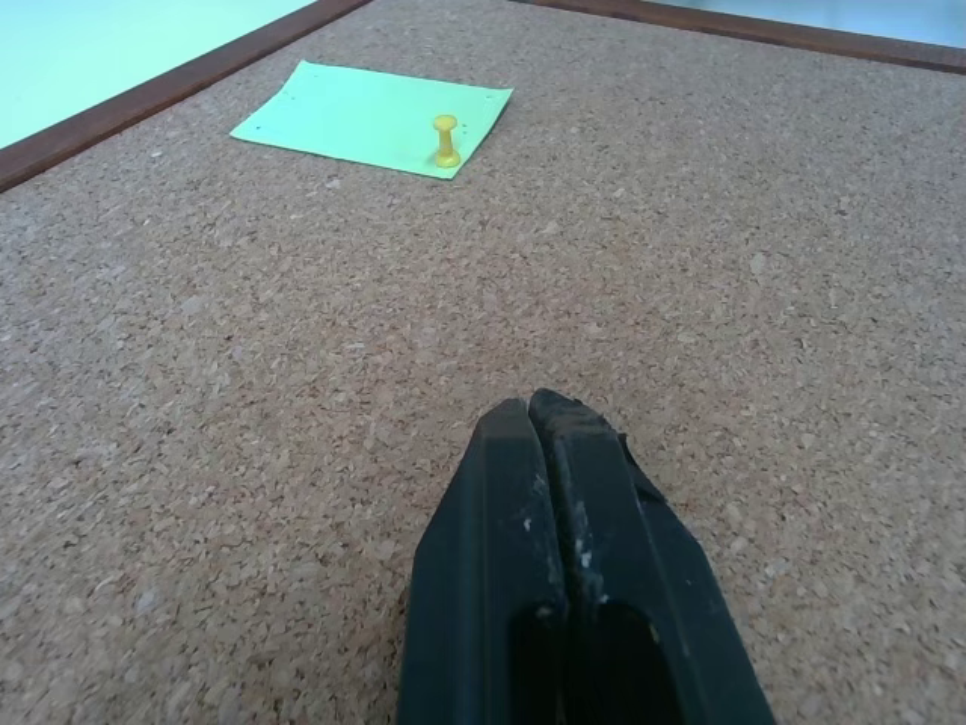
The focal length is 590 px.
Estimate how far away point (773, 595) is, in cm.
8.8
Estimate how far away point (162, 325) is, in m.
0.126
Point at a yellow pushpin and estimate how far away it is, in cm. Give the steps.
Location: (446, 139)
Opposite edges: (445, 115), (447, 168)
Size in the image = √((447 − 445)² + (168 − 115)²) = 53 px
Actual size ≈ 1.4 cm
Distance from the camera = focal length × actual size / size in the image = 590 × 1.4 / 53 = 15.6 cm
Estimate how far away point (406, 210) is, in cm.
15.4
